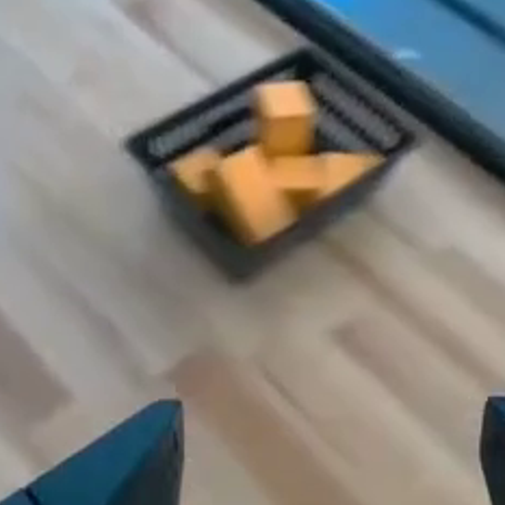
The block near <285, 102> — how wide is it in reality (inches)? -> Approx. 1.4 in.
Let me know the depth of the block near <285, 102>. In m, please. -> Approx. 0.443 m.
